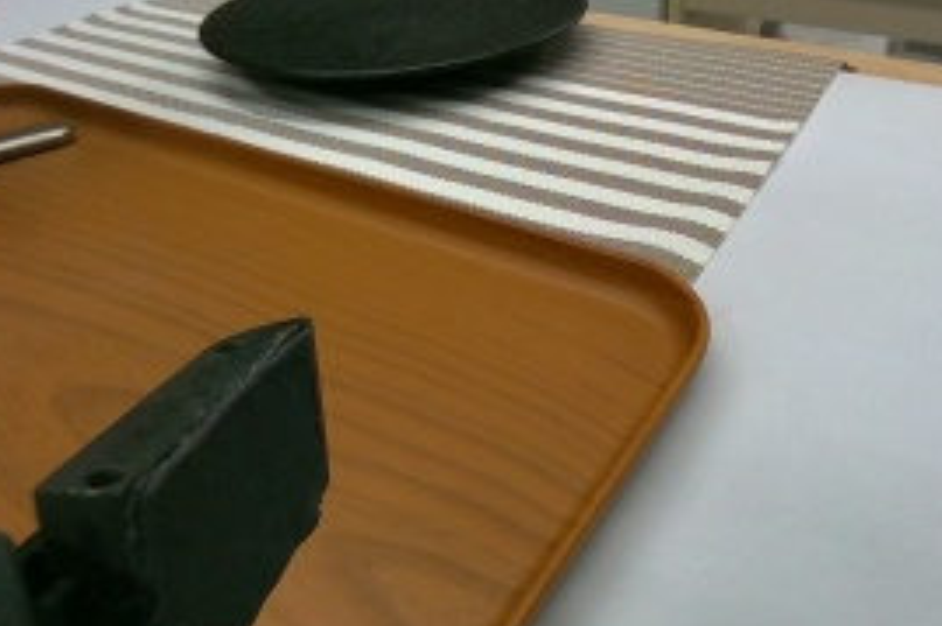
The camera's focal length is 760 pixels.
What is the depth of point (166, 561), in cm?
6.2
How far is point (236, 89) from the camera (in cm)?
38.5
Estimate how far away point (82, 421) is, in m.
0.197
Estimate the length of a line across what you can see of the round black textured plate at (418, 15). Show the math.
Physical span ≈ 20.4 cm
Opposite edges: (201, 39), (588, 2)
Apparent span = √((588 − 201)² + (39 − 2)²) = 389 px
